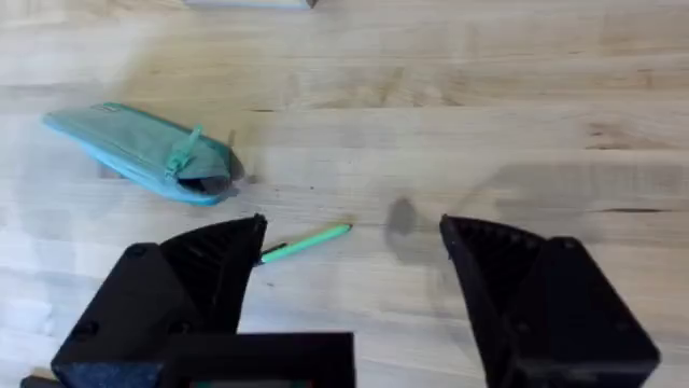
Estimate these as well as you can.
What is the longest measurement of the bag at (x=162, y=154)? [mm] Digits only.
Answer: 213
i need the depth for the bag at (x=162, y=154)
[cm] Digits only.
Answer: 42.8
